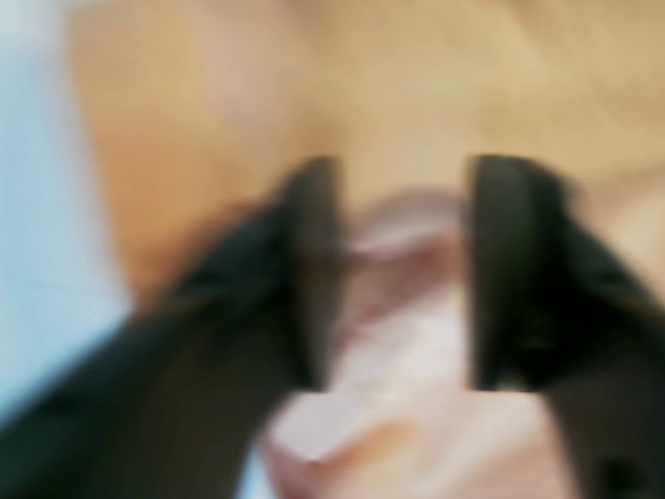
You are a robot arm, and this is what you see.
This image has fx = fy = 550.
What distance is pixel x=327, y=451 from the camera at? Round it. 15 centimetres
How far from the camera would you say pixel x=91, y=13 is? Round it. 14 centimetres
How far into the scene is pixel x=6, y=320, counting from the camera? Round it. 16 centimetres
